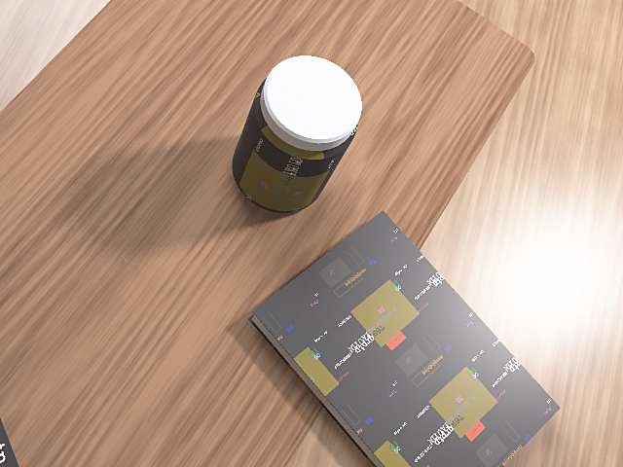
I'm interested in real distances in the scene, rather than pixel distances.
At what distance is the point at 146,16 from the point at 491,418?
42.2cm

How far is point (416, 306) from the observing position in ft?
2.316

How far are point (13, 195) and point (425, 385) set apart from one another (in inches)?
13.04

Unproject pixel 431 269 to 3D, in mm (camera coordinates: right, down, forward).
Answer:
(93, 27, 722)

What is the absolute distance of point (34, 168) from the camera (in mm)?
692

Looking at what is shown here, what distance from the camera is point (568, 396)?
72.9 cm

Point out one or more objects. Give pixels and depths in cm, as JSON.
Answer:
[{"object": "jar", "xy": [296, 133], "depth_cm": 62.5}]

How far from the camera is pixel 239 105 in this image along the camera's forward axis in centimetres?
75.8

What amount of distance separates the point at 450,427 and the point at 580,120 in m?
0.327

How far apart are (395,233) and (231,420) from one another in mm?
193

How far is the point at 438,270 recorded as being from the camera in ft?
2.441

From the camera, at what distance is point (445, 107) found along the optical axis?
2.655 ft

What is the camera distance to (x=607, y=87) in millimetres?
866

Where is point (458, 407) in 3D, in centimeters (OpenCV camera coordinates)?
(10.7, 12.7, 68.2)

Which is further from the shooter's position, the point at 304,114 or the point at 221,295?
the point at 221,295

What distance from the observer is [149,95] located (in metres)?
0.741

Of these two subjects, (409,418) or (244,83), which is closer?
(409,418)

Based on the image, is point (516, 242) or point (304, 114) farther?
point (516, 242)
